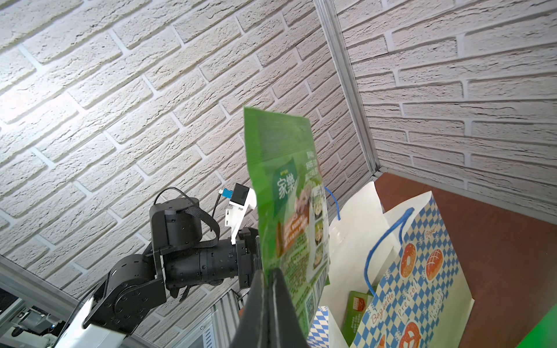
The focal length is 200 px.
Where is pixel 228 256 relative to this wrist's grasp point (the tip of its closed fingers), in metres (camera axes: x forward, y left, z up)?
(0.215, 0.065, -0.076)

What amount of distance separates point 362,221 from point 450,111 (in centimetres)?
37.1

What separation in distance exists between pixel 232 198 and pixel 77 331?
0.245 m

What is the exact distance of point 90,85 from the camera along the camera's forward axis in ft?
1.426

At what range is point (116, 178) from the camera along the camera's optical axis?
493mm

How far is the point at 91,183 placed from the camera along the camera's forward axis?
47.6 cm

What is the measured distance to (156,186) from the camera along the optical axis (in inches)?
20.95

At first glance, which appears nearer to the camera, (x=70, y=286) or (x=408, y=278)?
(x=408, y=278)

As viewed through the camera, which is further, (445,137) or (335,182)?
(335,182)

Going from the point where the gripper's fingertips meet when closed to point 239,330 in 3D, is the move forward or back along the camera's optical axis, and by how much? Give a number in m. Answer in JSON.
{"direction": "back", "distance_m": 0.038}

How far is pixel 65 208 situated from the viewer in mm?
467

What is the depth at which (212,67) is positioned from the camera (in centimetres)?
51.8

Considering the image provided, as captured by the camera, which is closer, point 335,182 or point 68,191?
point 68,191

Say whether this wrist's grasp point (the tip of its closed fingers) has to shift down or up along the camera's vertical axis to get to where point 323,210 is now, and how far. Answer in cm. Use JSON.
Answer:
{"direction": "up", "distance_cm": 2.0}

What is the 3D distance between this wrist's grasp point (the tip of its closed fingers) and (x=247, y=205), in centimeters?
24.0

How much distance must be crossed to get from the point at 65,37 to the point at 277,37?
48.5cm

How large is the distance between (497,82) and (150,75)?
74.2cm

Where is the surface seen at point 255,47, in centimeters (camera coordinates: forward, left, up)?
(54.9, 3.8, 32.3)

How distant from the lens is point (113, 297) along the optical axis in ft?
0.814

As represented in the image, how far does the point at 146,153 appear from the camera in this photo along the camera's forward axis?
50.7 cm

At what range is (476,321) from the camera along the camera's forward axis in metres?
0.364

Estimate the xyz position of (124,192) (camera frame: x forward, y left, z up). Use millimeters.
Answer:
(506, 373, -52)

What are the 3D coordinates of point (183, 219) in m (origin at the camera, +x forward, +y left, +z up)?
(0.290, 0.127, -0.067)

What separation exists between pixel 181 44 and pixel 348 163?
66.2cm

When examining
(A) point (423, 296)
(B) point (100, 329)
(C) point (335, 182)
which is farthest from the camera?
(C) point (335, 182)

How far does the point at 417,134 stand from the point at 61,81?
2.995 feet

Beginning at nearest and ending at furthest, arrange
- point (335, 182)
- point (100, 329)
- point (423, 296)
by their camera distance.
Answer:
point (100, 329) < point (423, 296) < point (335, 182)
